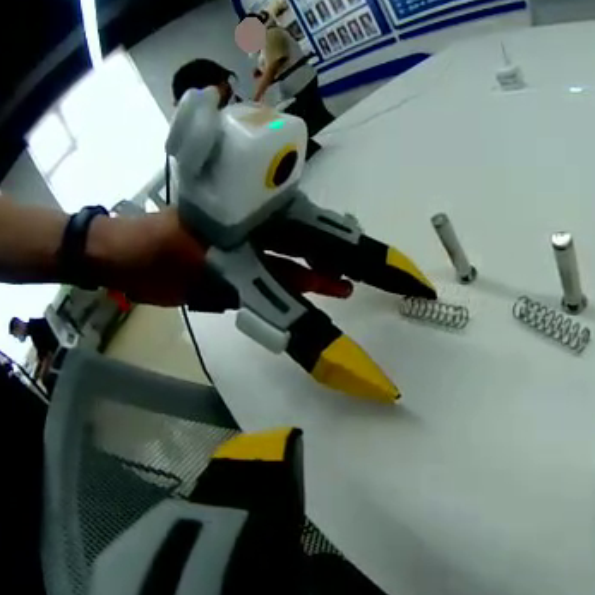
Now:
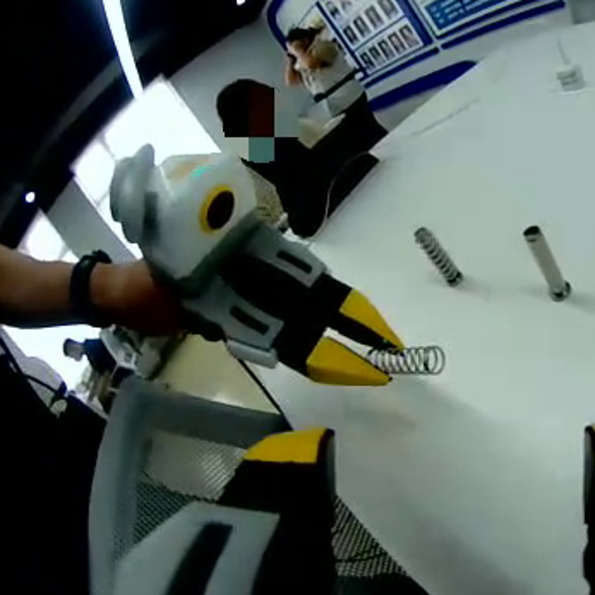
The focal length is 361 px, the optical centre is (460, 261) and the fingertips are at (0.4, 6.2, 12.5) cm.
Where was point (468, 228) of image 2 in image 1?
[390, 213]
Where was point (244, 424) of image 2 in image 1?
[180, 395]
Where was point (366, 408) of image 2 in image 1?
[311, 396]
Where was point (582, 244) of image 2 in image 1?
[490, 232]
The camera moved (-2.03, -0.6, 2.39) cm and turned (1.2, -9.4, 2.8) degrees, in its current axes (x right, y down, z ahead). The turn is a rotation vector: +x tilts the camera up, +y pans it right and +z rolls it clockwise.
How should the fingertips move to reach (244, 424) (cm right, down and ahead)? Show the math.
In image 1: (180, 395)
Lens distortion: too large to triangulate
Depth ≈ 26.7 cm
Right of the camera ≈ -20.1 cm
Down from the camera ≈ 15.1 cm
From the fingertips = (right, down, depth) - fingertips = (-20.1, 15.1, 26.7) - (0.4, 6.2, 12.5) = (-20.5, 8.9, 14.2) cm
Is that point where the fingertips would close? no
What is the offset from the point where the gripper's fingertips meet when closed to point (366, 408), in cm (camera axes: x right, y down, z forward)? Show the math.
In image 1: (311, 396)
Lens distortion: too large to triangulate
Depth ≈ 25.7 cm
Right of the camera ≈ -7.3 cm
Down from the camera ≈ 11.4 cm
From the fingertips = (right, down, depth) - fingertips = (-7.3, 11.4, 25.7) - (0.4, 6.2, 12.5) = (-7.7, 5.2, 13.2) cm
Is that point where the fingertips would close? no
